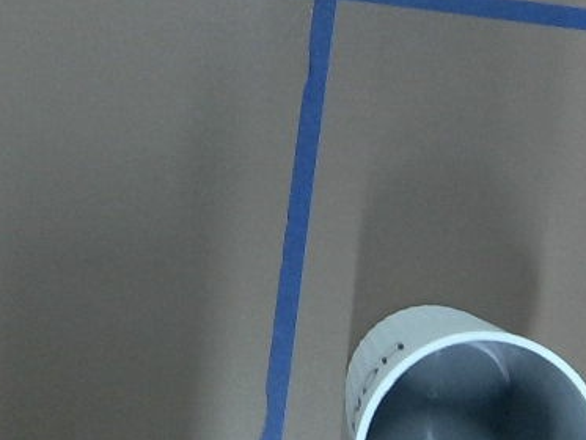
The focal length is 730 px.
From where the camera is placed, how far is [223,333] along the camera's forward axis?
32.5 cm

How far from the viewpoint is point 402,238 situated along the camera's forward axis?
324 millimetres

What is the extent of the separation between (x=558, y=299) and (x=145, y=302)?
185 mm

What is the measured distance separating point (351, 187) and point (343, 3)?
8.3 centimetres

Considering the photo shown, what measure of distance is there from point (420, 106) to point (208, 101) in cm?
9.5

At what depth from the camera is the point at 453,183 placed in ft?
1.061

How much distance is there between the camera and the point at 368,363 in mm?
303

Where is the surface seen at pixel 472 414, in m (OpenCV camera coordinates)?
(0.079, 0.086, 0.322)

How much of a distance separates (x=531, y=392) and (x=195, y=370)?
14.5cm

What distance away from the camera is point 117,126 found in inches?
12.79

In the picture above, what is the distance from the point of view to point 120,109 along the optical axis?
1.066 ft

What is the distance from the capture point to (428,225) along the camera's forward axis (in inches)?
12.75

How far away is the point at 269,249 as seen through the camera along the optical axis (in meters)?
0.325

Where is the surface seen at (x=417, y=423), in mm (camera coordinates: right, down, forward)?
(55, 90, 323)

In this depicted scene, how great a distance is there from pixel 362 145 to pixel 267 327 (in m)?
0.091

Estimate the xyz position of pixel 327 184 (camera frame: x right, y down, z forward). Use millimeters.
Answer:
(16, -16, 324)

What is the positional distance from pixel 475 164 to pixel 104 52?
0.173 m

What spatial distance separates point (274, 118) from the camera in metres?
0.324
